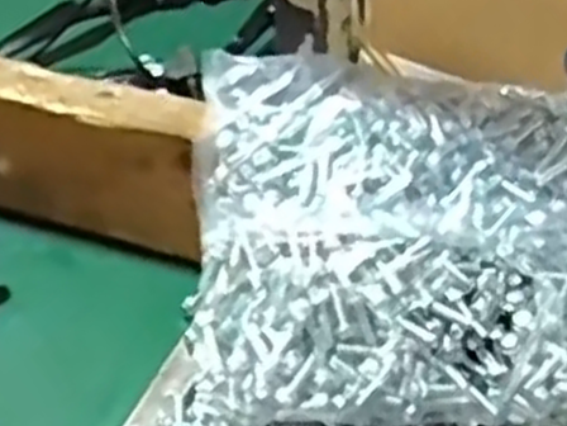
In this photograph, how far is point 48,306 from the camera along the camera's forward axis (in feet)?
1.832

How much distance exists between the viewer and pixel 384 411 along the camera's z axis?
43.4cm

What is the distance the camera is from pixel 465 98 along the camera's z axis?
489 mm

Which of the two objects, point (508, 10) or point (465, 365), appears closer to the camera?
point (465, 365)

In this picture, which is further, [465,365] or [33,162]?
[33,162]

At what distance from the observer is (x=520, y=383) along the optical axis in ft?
1.396

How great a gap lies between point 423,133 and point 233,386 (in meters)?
0.144

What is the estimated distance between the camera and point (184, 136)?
0.503m

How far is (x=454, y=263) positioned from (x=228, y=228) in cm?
10.4

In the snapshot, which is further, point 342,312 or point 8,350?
point 8,350

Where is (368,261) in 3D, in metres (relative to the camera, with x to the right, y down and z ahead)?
(0.039, 0.022, 0.450)

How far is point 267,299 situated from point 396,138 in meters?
0.097

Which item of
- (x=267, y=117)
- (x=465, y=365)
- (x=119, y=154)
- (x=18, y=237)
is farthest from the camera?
(x=18, y=237)

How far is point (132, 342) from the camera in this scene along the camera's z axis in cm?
53.4

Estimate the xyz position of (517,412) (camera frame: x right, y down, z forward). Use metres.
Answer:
(0.103, 0.088, 0.433)

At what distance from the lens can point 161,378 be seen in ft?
1.649

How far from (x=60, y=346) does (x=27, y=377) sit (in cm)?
2.2

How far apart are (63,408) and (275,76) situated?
0.623 feet

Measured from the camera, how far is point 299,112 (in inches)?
18.90

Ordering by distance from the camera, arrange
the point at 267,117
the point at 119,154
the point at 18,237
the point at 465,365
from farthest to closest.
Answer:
the point at 18,237 > the point at 119,154 > the point at 267,117 > the point at 465,365

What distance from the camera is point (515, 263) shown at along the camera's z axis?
44.0cm

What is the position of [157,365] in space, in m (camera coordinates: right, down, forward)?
(-0.061, 0.076, 0.519)

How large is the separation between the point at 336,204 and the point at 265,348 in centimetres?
7.1
